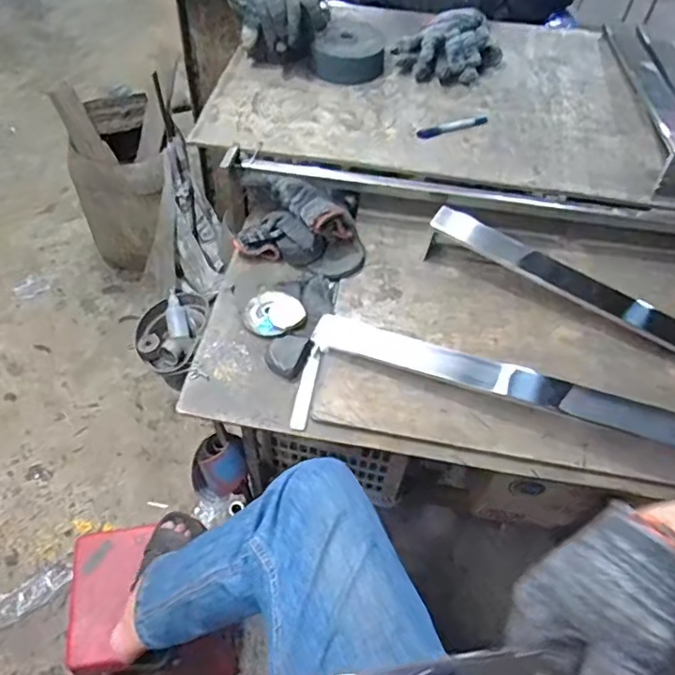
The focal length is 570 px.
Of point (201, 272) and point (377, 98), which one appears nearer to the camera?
point (377, 98)

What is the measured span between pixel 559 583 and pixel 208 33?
149.8 centimetres

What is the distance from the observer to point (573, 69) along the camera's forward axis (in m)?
1.172

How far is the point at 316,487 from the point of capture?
0.619 m

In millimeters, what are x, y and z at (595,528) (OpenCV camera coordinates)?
(165, 123, 360)

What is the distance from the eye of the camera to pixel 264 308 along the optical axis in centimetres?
86.5

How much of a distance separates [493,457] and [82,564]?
29.33 inches

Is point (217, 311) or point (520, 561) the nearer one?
point (217, 311)

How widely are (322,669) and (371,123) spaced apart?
85.1 cm

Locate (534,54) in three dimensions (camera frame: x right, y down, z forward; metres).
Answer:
(0.392, -0.560, 1.195)

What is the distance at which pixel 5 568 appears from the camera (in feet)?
3.906

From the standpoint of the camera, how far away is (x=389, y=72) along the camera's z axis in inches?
44.22

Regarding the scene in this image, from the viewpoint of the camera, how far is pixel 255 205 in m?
1.038

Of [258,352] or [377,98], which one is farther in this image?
[377,98]

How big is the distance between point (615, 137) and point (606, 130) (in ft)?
0.067

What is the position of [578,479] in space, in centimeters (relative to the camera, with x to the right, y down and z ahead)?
(30.9, 18.3, 72.4)

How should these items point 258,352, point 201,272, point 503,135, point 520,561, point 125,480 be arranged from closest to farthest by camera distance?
point 258,352 < point 503,135 < point 520,561 < point 125,480 < point 201,272

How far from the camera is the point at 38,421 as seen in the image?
1449 mm

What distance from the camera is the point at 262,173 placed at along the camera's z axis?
0.932m

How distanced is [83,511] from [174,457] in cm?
24.3

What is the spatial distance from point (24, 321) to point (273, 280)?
1125mm

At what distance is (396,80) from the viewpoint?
1.116m

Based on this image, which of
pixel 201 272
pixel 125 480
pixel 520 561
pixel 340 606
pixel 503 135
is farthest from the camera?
pixel 201 272
